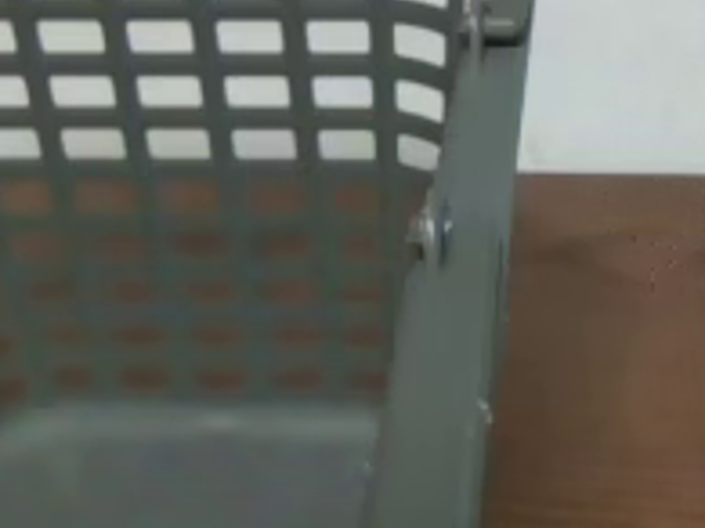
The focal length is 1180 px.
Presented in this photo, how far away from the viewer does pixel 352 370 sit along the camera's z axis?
535 mm

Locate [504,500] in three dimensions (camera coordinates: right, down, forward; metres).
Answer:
(0.071, 0.108, 0.534)

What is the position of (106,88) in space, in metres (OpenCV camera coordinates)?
(-0.093, -0.069, 0.486)

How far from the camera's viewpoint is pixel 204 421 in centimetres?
56.2

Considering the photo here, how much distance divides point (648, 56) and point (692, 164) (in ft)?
0.273

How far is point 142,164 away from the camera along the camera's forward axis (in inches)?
19.26

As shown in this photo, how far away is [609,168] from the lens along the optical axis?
76.5cm

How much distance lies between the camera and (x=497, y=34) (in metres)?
0.281

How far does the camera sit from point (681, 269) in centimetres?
66.4

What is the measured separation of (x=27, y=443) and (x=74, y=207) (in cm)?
12.7

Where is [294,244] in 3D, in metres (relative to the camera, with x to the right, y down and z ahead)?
(-0.021, -0.008, 0.502)

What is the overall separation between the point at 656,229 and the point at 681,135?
76mm

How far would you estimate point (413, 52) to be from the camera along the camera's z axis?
0.438 meters

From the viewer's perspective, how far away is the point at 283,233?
0.499m

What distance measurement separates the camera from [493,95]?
266 mm

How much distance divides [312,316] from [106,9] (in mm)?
155
